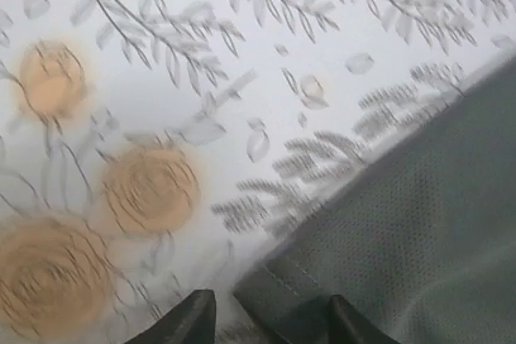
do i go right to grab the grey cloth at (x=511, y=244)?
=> yes
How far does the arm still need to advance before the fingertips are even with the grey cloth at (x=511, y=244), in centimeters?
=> 2.2 cm
